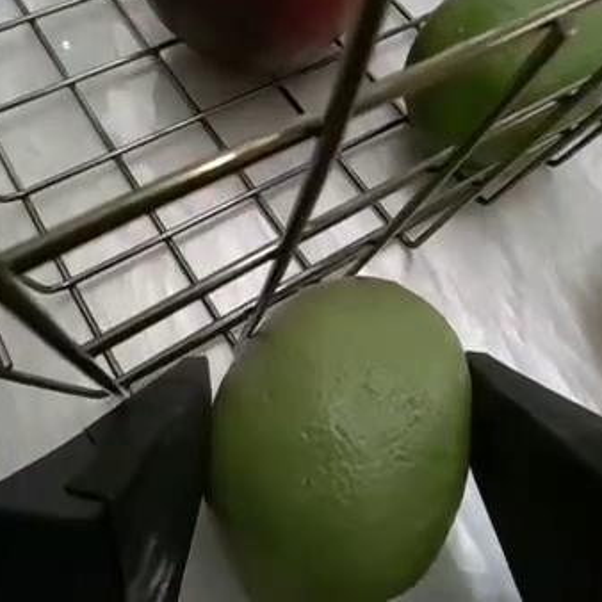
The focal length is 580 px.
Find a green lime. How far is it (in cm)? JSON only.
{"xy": [339, 431], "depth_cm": 8.5}
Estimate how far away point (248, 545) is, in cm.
8.7
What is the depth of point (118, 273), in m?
0.13
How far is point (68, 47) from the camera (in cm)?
15.4
